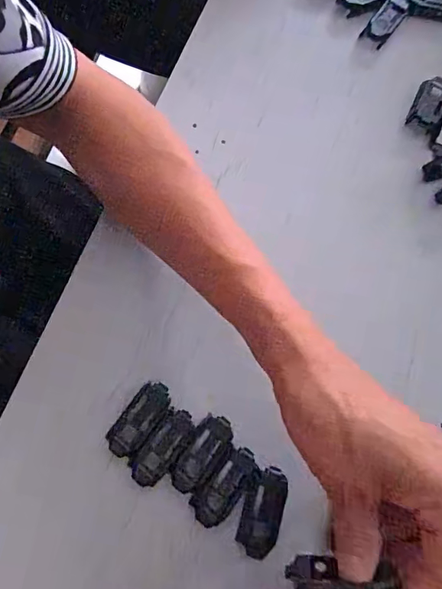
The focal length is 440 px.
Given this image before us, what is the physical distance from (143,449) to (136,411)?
2.3 centimetres

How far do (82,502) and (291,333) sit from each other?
0.20 m

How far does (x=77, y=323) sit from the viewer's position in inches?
12.63

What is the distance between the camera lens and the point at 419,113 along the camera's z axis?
36.3 cm

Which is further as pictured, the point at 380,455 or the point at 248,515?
the point at 248,515

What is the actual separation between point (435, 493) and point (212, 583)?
0.16 metres

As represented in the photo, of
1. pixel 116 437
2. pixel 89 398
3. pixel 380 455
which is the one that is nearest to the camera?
pixel 380 455

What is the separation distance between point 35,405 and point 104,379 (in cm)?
5.2

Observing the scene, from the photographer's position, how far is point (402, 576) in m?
0.23

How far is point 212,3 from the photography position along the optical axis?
1.294 feet

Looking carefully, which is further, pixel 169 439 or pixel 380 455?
pixel 169 439

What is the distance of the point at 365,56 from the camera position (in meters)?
0.38

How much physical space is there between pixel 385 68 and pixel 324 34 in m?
0.06

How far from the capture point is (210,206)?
0.25 meters

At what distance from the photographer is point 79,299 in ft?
1.04

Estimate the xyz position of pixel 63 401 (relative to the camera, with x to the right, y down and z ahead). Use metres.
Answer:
(-0.116, 0.075, 0.320)

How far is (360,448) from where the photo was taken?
0.22 meters

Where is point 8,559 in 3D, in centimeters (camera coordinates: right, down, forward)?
(-14.2, 17.1, 30.2)

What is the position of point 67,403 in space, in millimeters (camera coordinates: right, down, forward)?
(-113, 77, 321)

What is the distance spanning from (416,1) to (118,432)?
43.9 cm

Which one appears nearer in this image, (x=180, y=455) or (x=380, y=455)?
(x=380, y=455)

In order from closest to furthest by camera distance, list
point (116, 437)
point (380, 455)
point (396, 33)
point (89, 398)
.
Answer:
point (380, 455), point (116, 437), point (89, 398), point (396, 33)

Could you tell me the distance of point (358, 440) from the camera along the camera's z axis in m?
0.22
